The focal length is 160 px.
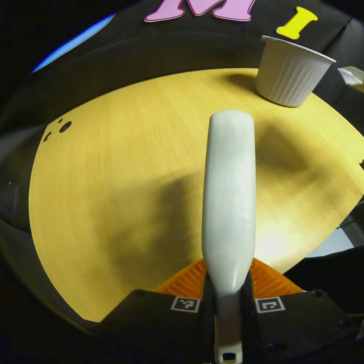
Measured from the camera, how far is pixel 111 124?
361mm

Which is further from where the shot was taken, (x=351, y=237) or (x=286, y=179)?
(x=351, y=237)

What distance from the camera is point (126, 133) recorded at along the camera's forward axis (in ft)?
1.102

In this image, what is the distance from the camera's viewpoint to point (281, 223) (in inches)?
8.25

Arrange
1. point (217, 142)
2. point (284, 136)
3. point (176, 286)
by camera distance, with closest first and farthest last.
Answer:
point (176, 286) < point (217, 142) < point (284, 136)

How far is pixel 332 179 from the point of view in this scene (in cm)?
22.9

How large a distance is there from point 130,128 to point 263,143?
29.6 cm

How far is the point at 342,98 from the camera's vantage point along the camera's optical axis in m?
0.373

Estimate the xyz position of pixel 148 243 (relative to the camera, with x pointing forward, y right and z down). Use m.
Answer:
(0.222, -0.055, 0.101)

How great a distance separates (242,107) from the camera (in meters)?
0.355

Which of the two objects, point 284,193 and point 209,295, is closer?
point 209,295

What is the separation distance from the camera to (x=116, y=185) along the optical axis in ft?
0.901

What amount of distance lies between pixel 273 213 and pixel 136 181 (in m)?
0.235

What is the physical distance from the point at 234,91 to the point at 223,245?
0.485 metres

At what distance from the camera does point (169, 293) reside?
0.080m

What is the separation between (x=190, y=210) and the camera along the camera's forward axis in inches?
9.41

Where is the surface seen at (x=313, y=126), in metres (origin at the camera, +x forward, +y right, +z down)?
(0.310, 0.347, -0.186)

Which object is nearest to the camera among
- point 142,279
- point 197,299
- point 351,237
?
point 197,299

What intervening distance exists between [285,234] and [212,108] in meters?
0.350

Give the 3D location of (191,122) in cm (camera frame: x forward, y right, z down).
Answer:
(33.4, 1.4, -14.8)

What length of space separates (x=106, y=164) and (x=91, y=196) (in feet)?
0.249

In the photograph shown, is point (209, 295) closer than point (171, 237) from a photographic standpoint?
Yes

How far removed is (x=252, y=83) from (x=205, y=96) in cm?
21.7
